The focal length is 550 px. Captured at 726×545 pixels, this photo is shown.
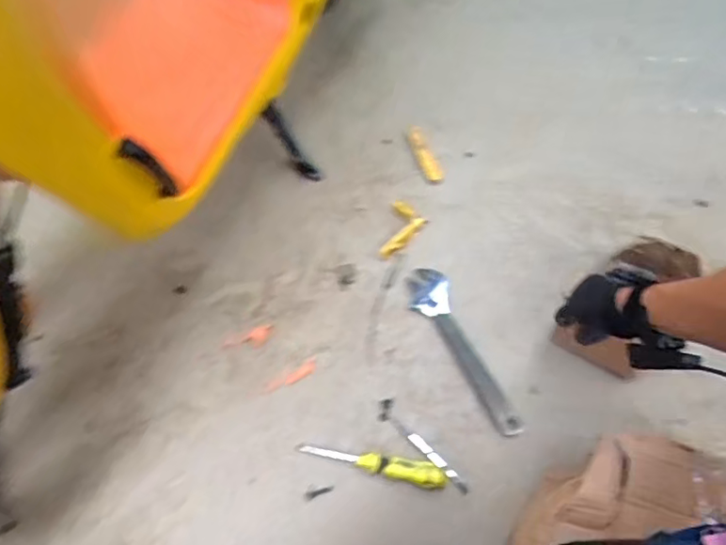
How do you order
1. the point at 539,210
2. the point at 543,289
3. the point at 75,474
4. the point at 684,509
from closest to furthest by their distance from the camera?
the point at 684,509 → the point at 75,474 → the point at 543,289 → the point at 539,210

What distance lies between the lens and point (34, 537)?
70.7cm

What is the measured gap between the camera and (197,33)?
42.04 inches

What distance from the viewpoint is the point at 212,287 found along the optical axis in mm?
968

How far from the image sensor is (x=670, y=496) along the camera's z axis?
0.550 m

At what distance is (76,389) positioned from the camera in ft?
2.697

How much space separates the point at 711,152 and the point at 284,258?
0.800m

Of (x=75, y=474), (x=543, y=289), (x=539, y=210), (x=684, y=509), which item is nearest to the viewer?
(x=684, y=509)

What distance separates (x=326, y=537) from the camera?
2.327ft

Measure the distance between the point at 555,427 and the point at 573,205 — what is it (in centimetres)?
44.4

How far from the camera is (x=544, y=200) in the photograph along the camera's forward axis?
103.6 centimetres

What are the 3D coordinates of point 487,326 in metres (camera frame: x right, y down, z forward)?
(0.201, 0.087, 0.889)

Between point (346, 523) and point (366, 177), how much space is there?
0.619 metres

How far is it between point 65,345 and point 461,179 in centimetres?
74.3

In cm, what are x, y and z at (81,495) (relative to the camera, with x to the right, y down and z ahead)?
(-37.6, 29.8, 73.7)

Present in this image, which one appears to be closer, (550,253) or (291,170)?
(550,253)

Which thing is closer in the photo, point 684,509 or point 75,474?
point 684,509

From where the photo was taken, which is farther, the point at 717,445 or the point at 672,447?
the point at 717,445

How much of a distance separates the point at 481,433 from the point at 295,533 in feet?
0.936

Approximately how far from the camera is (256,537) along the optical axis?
709 millimetres

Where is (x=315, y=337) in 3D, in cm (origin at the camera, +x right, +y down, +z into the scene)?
(-7.5, 10.3, 86.6)

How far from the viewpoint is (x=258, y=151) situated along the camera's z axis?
3.442ft

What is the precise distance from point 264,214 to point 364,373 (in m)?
0.355
